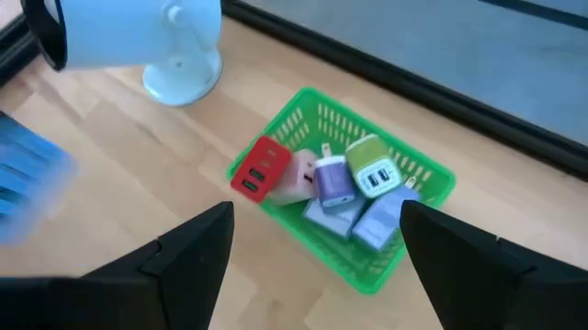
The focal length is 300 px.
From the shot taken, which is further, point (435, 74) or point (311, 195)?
point (435, 74)

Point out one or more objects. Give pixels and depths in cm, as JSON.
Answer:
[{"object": "red block", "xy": [259, 170], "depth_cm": 22.1}]

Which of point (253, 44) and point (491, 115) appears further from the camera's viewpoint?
point (253, 44)

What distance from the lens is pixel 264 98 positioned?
350 millimetres

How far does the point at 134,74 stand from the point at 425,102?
367 millimetres

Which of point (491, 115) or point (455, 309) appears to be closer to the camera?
point (455, 309)

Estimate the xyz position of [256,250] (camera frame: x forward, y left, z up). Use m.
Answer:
(0.283, 0.034, -0.082)

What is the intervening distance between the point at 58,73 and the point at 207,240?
0.49m

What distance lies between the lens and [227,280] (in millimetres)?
277

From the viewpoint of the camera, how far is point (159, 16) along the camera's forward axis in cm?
26.4

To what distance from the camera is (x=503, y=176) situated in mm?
271

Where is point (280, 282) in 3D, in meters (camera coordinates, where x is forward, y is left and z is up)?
(0.269, 0.011, -0.107)

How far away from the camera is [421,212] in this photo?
93 millimetres

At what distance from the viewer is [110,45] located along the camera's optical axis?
251 mm

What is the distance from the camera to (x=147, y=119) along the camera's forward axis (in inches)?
14.46

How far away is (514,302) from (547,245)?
0.826ft

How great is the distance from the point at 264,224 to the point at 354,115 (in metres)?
0.13

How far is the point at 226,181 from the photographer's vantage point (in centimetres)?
31.7
